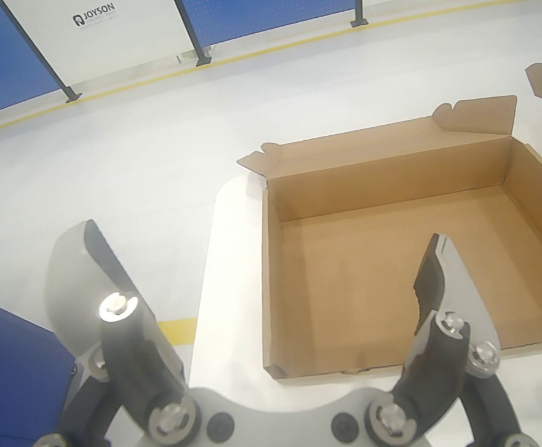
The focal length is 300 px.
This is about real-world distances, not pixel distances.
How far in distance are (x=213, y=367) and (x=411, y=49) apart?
2.686 metres

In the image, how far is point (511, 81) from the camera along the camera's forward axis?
1.662 metres

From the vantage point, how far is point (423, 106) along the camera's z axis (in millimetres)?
1711

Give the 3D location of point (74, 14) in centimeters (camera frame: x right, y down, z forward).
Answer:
(-186.4, -197.7, 273.3)

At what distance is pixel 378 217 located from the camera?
0.383m

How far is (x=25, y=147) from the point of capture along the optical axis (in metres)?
2.804

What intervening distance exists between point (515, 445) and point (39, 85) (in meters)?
4.450

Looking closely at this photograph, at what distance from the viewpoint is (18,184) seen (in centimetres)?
235.9

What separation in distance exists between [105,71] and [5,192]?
1.669 m

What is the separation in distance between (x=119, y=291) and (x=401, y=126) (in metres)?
0.569

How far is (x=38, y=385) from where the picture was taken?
942mm

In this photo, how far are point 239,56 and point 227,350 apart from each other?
315.6 cm

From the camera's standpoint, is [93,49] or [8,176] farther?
[93,49]

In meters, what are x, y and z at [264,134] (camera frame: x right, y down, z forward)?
(-0.039, -0.578, 1.928)

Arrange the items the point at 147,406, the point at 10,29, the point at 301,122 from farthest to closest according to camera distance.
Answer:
the point at 10,29 → the point at 301,122 → the point at 147,406

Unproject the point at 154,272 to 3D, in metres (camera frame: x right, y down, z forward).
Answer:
(-0.556, 0.236, 1.434)

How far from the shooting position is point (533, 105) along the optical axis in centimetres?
146.8

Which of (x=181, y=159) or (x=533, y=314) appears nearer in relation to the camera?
(x=533, y=314)

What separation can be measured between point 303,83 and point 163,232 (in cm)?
154.2

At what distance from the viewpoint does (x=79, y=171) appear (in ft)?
7.321

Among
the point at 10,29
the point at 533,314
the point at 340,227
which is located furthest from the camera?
the point at 10,29

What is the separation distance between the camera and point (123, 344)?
0.071m
